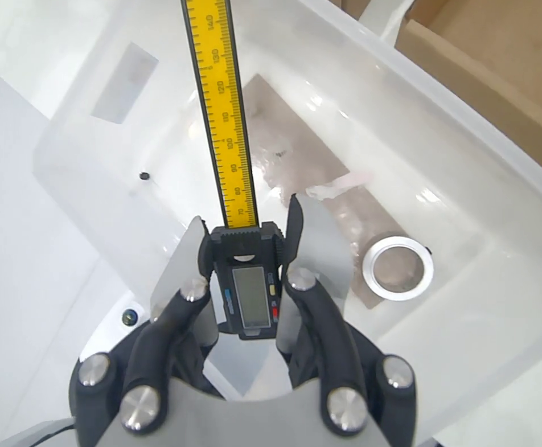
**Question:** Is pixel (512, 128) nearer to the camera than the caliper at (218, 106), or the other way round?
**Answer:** Going with the caliper at (218, 106).

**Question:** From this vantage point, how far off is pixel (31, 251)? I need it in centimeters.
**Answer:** About 124 centimeters from the camera.

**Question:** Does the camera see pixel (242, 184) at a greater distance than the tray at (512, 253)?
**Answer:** No.

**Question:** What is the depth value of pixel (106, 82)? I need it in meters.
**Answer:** Depth: 0.18 meters.

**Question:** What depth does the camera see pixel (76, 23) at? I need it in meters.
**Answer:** 0.27 meters or so.

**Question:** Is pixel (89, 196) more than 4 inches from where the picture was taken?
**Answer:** Yes.

